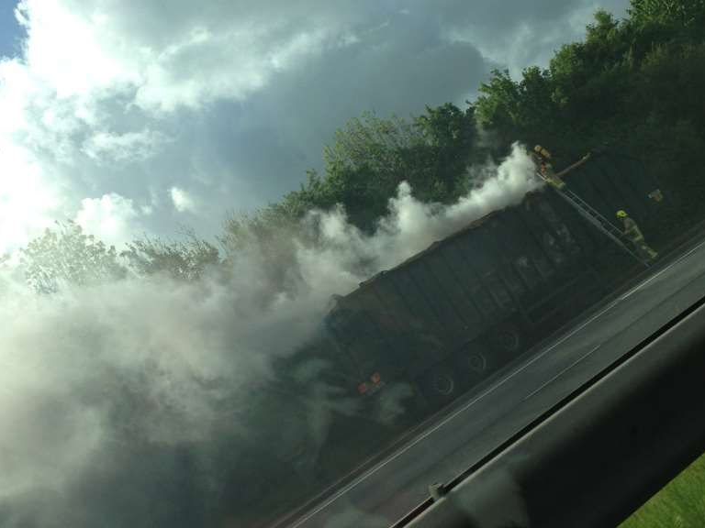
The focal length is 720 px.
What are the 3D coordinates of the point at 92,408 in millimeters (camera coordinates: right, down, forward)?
(-6041, 3356, 16672)

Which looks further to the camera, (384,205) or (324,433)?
(384,205)

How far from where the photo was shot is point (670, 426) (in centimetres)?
200

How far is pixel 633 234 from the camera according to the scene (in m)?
19.4

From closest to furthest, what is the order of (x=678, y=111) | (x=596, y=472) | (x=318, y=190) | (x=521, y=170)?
(x=596, y=472) < (x=521, y=170) < (x=678, y=111) < (x=318, y=190)

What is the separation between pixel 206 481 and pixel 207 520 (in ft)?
2.55

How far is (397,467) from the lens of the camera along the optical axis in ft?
37.2

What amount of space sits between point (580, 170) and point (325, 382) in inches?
346

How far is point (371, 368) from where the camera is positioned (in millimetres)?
16001

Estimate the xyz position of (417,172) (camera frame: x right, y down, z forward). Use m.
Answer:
(3.55, -5.01, 39.48)

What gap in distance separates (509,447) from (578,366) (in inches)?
318

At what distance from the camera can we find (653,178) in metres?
21.0

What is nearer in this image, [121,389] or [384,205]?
[121,389]

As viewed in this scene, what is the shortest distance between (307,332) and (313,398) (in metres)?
1.48

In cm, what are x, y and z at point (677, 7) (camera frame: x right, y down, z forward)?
(1983, -1563, 4386)

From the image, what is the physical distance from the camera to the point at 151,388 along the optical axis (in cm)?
1653

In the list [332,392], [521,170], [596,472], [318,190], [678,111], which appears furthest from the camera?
[318,190]

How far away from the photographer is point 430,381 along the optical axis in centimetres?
1643

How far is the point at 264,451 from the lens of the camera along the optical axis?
51.3 ft

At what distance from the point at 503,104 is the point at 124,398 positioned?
27654 millimetres

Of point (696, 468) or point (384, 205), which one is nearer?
point (696, 468)

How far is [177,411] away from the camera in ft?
51.9

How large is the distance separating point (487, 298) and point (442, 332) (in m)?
1.49
